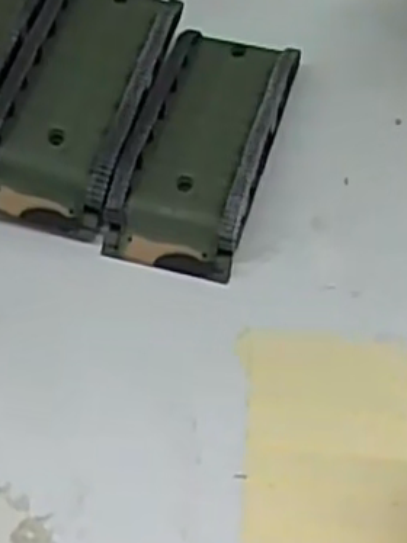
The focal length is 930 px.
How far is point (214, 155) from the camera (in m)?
0.31
